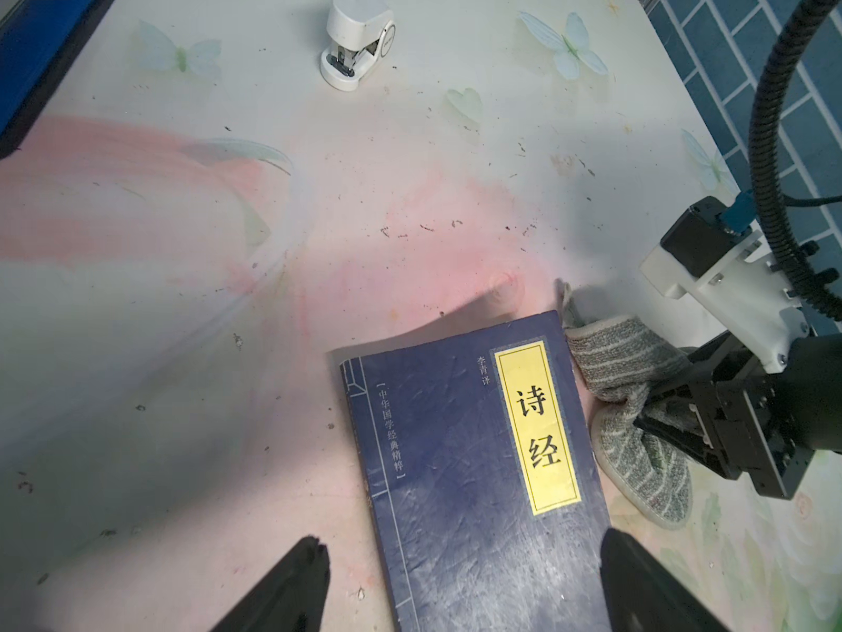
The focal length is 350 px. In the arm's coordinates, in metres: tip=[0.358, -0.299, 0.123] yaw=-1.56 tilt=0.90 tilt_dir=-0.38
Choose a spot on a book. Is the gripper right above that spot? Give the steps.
Book: pixel (483, 488)
Where the gripper would land: (381, 507)
Gap right in the picture ~ 0.054 m
Gap up in the picture ~ 0.007 m
Picture right, in the arm's axes = (cos(yaw), sin(yaw)) = (cos(-1.56), sin(-1.56)) = (0.011, -1.000)
Picture up, in the arm's axes = (-sin(yaw), cos(yaw)) = (1.000, 0.011)
Move = gap right * picture right + gap up * picture up = 0.054 * (0.011, -1.000) + 0.007 * (1.000, 0.011) = (0.008, -0.054) m
New position = tip + move = (0.358, -0.299) + (0.008, -0.054) = (0.366, -0.353) m
Distance to move = sqrt(0.008**2 + (-0.054)**2) = 0.055 m
Lined up (within 0.02 m)? 0.055 >= 0.02, so no
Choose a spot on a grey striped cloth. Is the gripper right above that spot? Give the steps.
Grey striped cloth: pixel (624, 358)
Where the gripper would land: (381, 507)
Gap right in the picture ~ 0.157 m
Gap up in the picture ~ 0.083 m
Picture right, in the arm's axes = (cos(yaw), sin(yaw)) = (cos(-1.56), sin(-1.56)) = (0.011, -1.000)
Picture up, in the arm's axes = (-sin(yaw), cos(yaw)) = (1.000, 0.011)
Move = gap right * picture right + gap up * picture up = 0.157 * (0.011, -1.000) + 0.083 * (1.000, 0.011) = (0.085, -0.156) m
New position = tip + move = (0.358, -0.299) + (0.085, -0.156) = (0.443, -0.455) m
Distance to move = sqrt(0.085**2 + (-0.156)**2) = 0.178 m
Lined up (within 0.02 m)? 0.178 >= 0.02, so no
